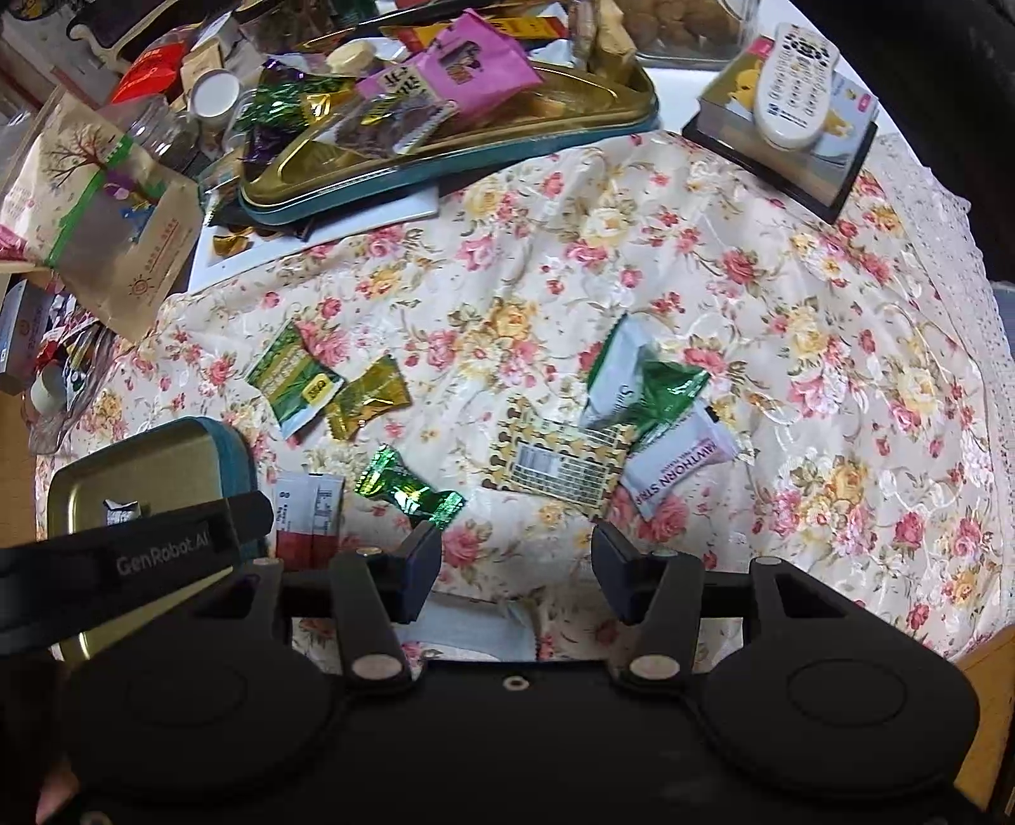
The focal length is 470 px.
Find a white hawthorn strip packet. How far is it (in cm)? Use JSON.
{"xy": [682, 470], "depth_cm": 22.3}
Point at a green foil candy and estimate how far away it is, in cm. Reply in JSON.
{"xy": [410, 489], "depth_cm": 24.6}
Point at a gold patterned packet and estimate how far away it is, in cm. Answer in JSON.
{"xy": [559, 467], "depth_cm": 22.9}
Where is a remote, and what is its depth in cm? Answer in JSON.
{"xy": [797, 83], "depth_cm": 20.8}
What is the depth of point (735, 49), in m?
0.273
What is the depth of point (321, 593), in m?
0.081
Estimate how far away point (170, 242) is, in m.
0.306
